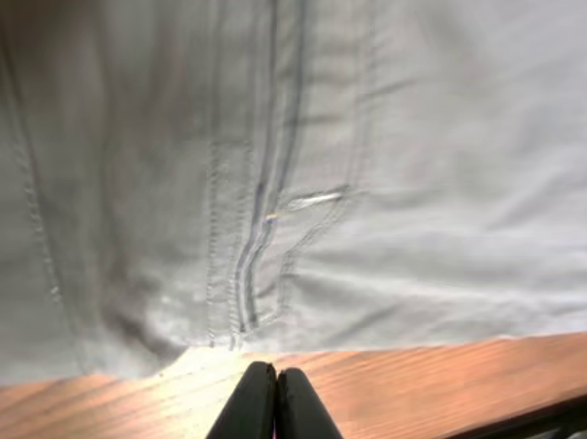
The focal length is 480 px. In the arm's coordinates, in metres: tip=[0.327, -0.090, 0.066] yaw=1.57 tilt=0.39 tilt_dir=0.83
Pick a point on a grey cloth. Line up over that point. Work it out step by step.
Grey cloth: pixel (164, 152)
Going straight down, the gripper lands at: (206, 174)
Error right in the image ≈ -0.011 m
Error up in the image ≈ 0.009 m
Image right, in the arm's axes = (cos(yaw), sin(yaw)) = (cos(1.57), sin(1.57)) = (0.001, 1.000)
Image up, in the arm's axes = (-sin(yaw), cos(yaw)) = (-1.000, 0.001)
Move = error right × image right + error up × image up = -0.011 × (0.001, 1.000) + 0.009 × (-1.000, 0.001) = (-0.009, -0.011) m
Goal = tip + move = (0.327, -0.090) + (-0.009, -0.011) = (0.318, -0.101) m
Distance to move = √((-0.009)² + (-0.011)²) = 0.014 m
Lined up already (within 0.02 m)? 0.014 < 0.02, so yes
